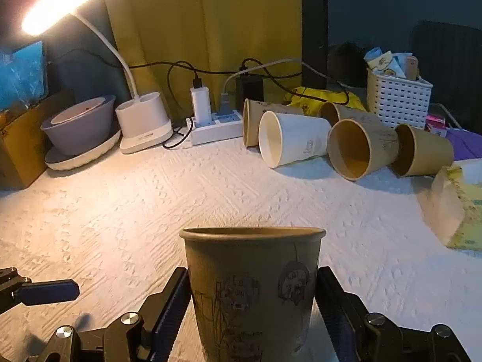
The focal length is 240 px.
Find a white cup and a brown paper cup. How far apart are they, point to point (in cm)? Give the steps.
White cup: pixel (287, 138), depth ≈ 26.8 cm
Brown paper cup: pixel (425, 152), depth ≈ 23.3 cm
Difference in the image plane ≈ 16.9 cm
Depth difference = 26.8 − 23.3 = 3.5 cm
Total distance = √(difference in the image plane² + depth difference²) = √(16.9² + 3.5²) = 17.3 cm
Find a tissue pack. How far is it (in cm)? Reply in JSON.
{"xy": [460, 213], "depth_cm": 16.2}
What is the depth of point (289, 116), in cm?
27.8
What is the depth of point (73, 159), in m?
0.330
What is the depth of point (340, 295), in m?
0.093
